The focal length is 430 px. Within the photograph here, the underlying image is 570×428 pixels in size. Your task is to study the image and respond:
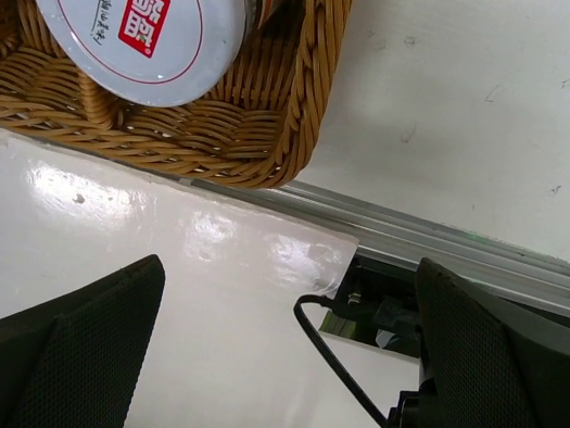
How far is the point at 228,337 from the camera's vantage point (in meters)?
0.434

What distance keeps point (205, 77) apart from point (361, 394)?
253 millimetres

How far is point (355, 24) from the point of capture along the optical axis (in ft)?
0.682

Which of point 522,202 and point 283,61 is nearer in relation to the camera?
point 283,61

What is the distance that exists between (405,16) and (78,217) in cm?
29.6

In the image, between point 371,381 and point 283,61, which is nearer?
point 283,61

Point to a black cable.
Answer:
(331, 356)

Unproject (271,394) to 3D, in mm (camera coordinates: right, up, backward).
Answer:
(-15, -216, -506)

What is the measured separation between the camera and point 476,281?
11.83 inches

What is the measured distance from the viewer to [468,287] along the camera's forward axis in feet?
0.354

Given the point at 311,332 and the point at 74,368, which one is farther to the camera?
the point at 311,332

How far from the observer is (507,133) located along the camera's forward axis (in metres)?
0.224

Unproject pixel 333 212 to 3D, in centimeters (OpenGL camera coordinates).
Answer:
(3.4, 0.1, -29.4)

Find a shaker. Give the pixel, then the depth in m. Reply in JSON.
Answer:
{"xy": [159, 16], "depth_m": 0.121}

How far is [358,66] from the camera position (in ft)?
0.728

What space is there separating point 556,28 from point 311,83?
118 mm

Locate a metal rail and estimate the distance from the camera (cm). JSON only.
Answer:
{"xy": [469, 256], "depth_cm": 29.0}

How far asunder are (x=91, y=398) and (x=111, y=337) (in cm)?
1.5

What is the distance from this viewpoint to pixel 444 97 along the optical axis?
221 mm

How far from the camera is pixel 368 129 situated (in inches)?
9.62
